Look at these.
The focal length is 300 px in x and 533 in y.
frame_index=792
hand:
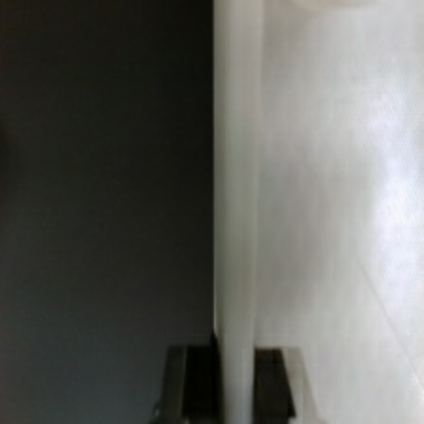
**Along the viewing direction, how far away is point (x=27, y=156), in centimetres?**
About 11.5 cm.

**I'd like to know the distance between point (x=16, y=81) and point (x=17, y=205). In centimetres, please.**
They're about 2.7 cm apart.

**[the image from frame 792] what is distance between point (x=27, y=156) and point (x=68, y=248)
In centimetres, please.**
roughly 2.5 cm

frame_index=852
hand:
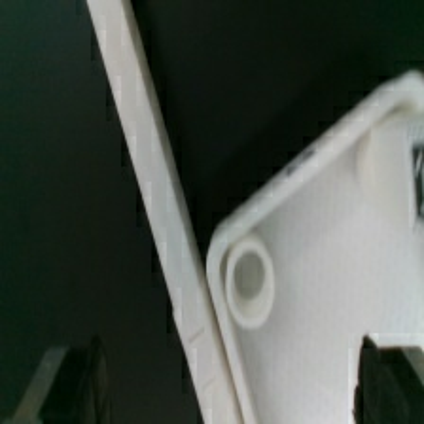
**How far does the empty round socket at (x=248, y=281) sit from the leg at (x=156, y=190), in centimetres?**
Looks like 7.4 cm.

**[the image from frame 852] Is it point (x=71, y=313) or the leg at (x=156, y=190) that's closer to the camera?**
Should be the leg at (x=156, y=190).

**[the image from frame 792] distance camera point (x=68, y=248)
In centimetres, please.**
About 12.1 cm.

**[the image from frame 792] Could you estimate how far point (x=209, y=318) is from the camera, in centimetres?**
Around 12.3 cm.

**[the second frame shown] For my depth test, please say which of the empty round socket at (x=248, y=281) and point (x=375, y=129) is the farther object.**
The more distant is the empty round socket at (x=248, y=281).

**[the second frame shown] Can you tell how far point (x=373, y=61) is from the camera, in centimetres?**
I'd estimate 20.7 cm.

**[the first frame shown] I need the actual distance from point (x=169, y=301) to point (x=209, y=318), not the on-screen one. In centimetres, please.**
1.7 cm or so.

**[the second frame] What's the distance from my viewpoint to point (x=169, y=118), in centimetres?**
Its depth is about 22.0 cm.

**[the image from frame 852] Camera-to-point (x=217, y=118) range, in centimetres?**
It's 21.7 cm away.

